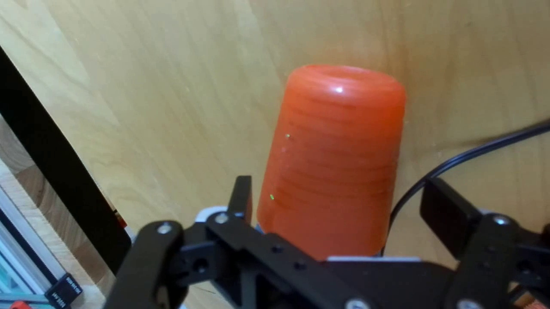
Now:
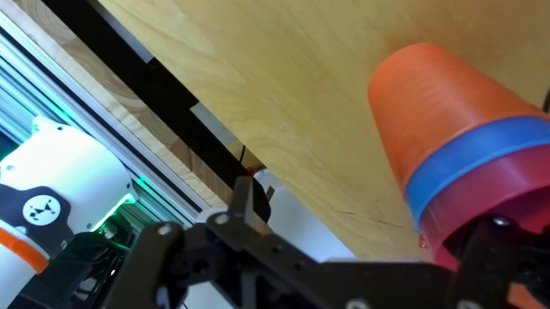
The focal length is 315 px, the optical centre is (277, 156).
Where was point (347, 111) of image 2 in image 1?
[222, 183]
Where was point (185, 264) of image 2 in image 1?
on the gripper
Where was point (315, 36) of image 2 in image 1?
[200, 99]
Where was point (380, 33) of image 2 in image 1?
[262, 115]
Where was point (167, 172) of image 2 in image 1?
[3, 202]
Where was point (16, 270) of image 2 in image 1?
out of view
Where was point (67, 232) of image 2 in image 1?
out of view
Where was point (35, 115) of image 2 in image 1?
out of view
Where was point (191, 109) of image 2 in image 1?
hidden
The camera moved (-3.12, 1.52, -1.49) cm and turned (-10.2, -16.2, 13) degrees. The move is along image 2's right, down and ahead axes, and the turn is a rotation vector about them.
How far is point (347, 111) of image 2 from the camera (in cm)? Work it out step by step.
Match in image 1: (222, 183)
Lens distortion: small
Corrected for the turn = (222, 183) rotated by (10.2, 16.2, -13) degrees = (312, 128)
Disparity in x = 312 - 347 = -35 px
Pixels from centre = 312 - 277 = 35 px
Depth = (focal length * move right - pixels from centre * move ahead) / disparity = (315 * (-3.12) - 35 * (-1.49)) / (-35) = (-982.8 - (-52.15)) / (-35) = -930.65 / (-35) = 26.6 cm
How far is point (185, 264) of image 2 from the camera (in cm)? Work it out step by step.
Match in image 1: it moves with the camera, so can't triangulate
Depth by eye ≈ 11.2 cm
